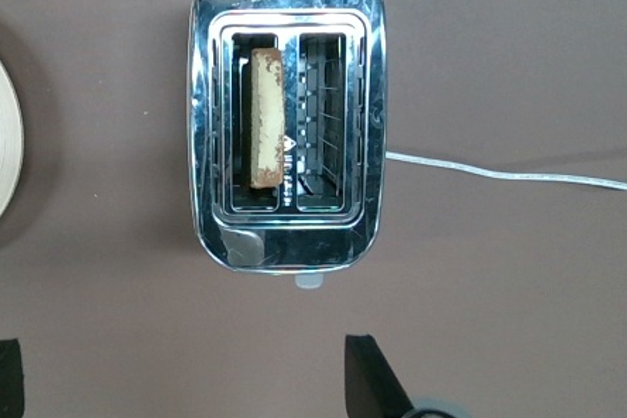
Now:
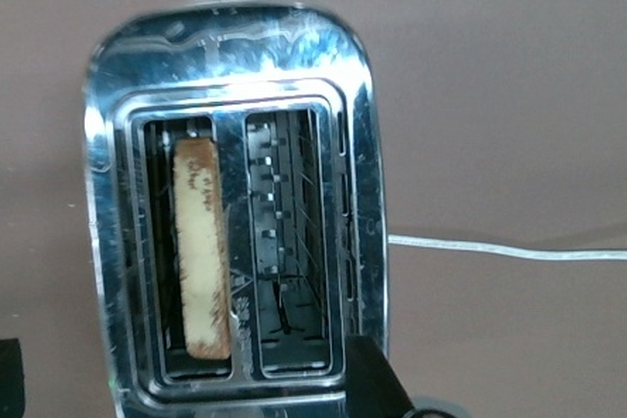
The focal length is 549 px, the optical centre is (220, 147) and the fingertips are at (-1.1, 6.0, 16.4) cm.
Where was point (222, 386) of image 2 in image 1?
[269, 214]
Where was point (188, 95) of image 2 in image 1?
[263, 18]
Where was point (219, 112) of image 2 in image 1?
[283, 31]
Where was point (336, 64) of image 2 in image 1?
[362, 4]
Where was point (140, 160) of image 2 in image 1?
[228, 59]
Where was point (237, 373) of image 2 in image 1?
[281, 207]
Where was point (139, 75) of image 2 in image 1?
[232, 2]
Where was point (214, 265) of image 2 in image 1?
[280, 118]
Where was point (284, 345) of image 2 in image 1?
[310, 197]
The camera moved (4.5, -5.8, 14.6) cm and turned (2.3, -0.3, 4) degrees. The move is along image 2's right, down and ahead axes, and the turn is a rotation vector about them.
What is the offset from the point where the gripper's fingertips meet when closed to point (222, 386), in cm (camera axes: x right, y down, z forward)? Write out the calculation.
Same point in image 1: (269, 214)
Lens distortion: small
Corrected for the turn = (269, 214) rotated by (-2.3, 0.3, -4) degrees = (278, 233)
Shift in y = 233 - 386 = -153 px
Pixels from centre = 233 - 147 = 86 px
Depth = (focal length * move down - pixels from centre * move ahead) / shift = (549 * (-5.8) - 86 * 14.6) / (-153) = (-3184.2 - 1255.6) / (-153) = -4439.8 / (-153) = 29.0 cm
Right of the camera = (x - centre x) * depth / focal length = (222 - 220) * 29.0 / 549 = 0.1 cm
Down from the camera = (y - centre y) * depth / focal length = (386 - 147) * 29.0 / 549 = 12.6 cm
From the fingertips = (right, down, depth) - fingertips = (0.1, 12.6, 29.0) - (-1.1, 6.0, 16.4) = (1.2, 6.6, 12.6) cm
Is that point where the fingertips would close? no
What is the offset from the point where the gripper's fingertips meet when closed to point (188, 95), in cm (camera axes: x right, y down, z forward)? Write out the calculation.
Same point in image 1: (263, 18)
Lens distortion: small
Corrected for the turn = (263, 18) rotated by (-2.3, 0.3, -4) degrees = (257, 38)
Shift in x = 257 - 188 = 69 px
Pixels from centre = 257 - 220 = 37 px
Depth = (focal length * move right - pixels from centre * move ahead) / shift = (549 * 4.5 - 37 * 14.6) / 69 = (2470.5 - 540.2) / 69 = 1930.3 / 69 = 28.0 cm
Right of the camera = (x - centre x) * depth / focal length = (188 - 220) * 28.0 / 549 = -1.6 cm
Down from the camera = (y - centre y) * depth / focal length = (95 - 147) * 28.0 / 549 = -2.7 cm
From the fingertips = (right, down, depth) - fingertips = (-1.6, -2.7, 28.0) - (-1.1, 6.0, 16.4) = (-0.5, -8.7, 11.6) cm
Is that point where the fingertips would close? no
